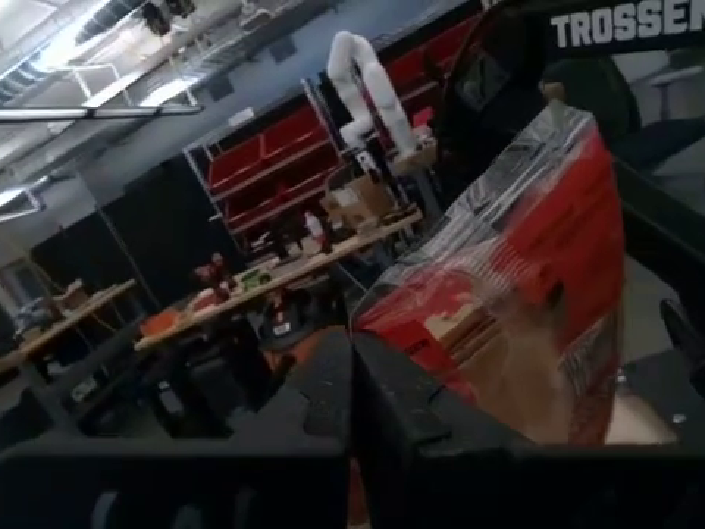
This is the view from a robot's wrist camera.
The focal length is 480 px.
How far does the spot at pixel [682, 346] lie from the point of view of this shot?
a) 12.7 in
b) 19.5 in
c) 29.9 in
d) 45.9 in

b) 19.5 in

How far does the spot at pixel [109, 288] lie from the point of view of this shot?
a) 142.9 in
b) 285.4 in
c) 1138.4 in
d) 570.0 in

a) 142.9 in

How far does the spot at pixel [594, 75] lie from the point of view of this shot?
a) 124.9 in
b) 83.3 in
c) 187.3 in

a) 124.9 in

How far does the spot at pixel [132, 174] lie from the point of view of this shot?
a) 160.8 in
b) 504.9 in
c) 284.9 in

a) 160.8 in

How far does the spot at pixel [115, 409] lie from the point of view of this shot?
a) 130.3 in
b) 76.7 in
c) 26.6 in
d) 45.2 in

a) 130.3 in

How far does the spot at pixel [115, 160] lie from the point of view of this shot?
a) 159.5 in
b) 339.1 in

a) 159.5 in

